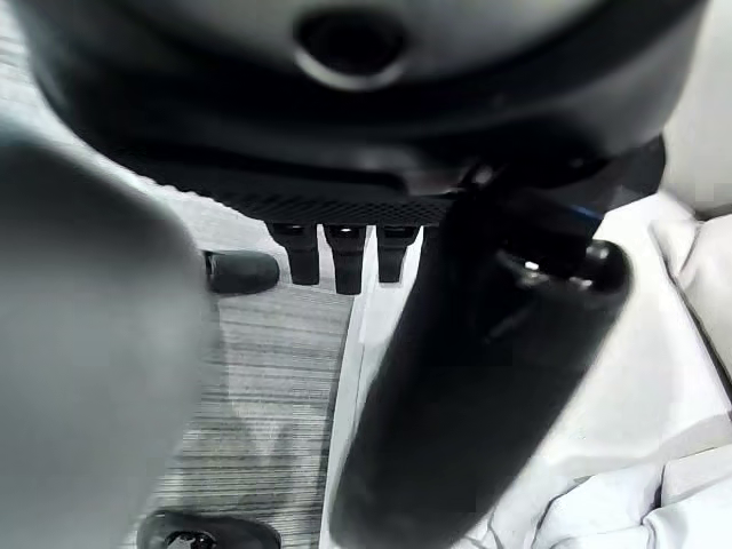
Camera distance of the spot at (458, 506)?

8.8 centimeters

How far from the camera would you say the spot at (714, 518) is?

21.2 centimeters

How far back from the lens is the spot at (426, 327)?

7.6 centimeters

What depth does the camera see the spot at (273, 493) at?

57.1 centimeters

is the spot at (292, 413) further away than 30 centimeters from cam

Yes

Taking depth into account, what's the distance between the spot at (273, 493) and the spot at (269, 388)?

16.9 centimeters

